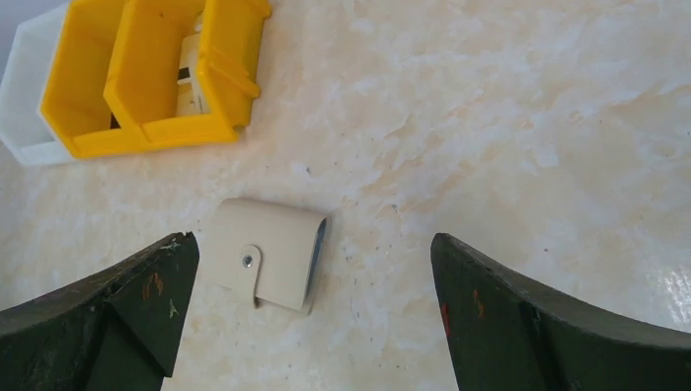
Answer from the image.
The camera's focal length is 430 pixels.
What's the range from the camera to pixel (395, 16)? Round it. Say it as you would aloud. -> thirty-five centimetres
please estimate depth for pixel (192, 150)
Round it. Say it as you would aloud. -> forty-three centimetres
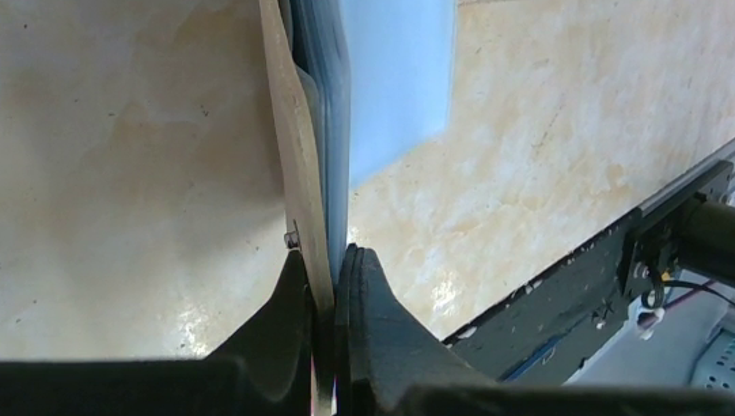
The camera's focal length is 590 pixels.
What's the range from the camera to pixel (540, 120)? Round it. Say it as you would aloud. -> thirty centimetres
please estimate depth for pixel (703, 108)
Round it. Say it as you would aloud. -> forty-eight centimetres
